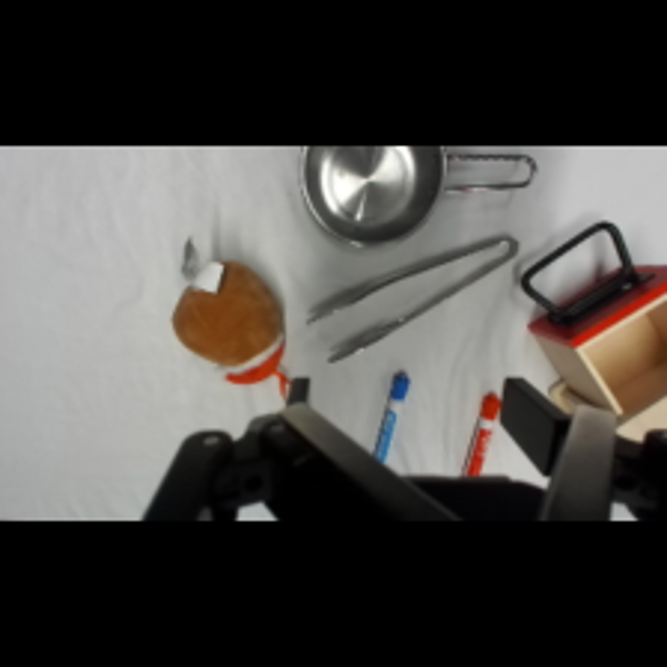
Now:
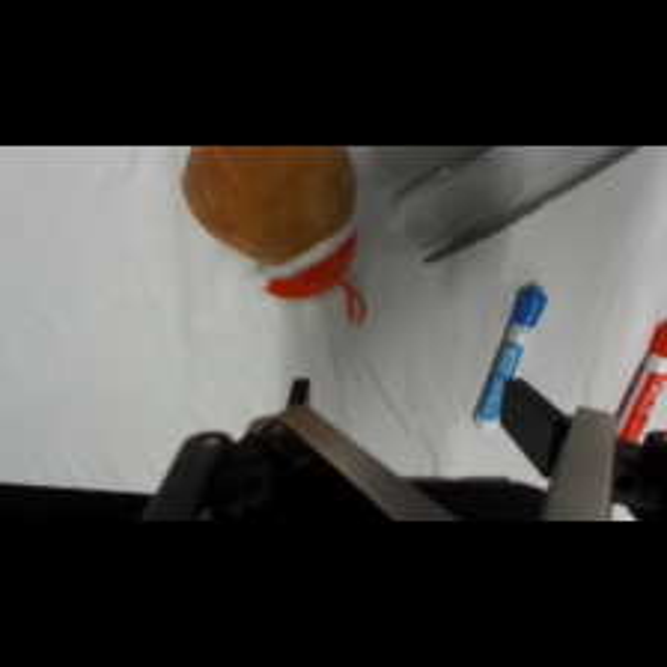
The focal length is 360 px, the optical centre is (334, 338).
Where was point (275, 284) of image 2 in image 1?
[230, 376]
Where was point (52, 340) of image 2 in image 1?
[68, 409]
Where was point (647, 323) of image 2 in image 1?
[476, 396]
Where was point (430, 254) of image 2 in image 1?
[333, 354]
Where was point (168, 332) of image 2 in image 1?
[155, 402]
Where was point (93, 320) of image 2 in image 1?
[101, 394]
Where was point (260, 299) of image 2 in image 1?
[220, 384]
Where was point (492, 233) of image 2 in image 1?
[372, 341]
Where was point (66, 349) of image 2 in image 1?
[78, 415]
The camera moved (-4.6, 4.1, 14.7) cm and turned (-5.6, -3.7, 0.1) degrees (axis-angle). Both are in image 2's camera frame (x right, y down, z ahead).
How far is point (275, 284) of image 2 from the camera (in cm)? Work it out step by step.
In image 1: (230, 376)
Lens distortion: small
Corrected for the turn = (230, 376) rotated by (5.6, 3.7, -0.1) degrees = (255, 340)
Shift in y = 340 - 284 = 56 px
Pixels from centre = 340 - 338 = 2 px
Depth = (focal length × move down - pixels from centre × move ahead) / shift = (360 × 4.1 - 2 × 14.7) / 56 = (1476 - 29.4) / 56 = 1446.6 / 56 = 25.8 cm
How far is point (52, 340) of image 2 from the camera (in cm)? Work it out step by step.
In image 1: (68, 409)
Lens distortion: small
Corrected for the turn = (68, 409) rotated by (5.6, 3.7, -0.1) degrees = (106, 371)
Shift in x = 106 - 52 = 54 px
Pixels from centre = 106 - 334 = -228 px
Depth = (focal length × move right - pixels from centre × move ahead) / shift = (360 × (-4.6) - (-228) × 14.7) / 54 = (-1656 - (-3351.6)) / 54 = 1695.6 / 54 = 31.4 cm
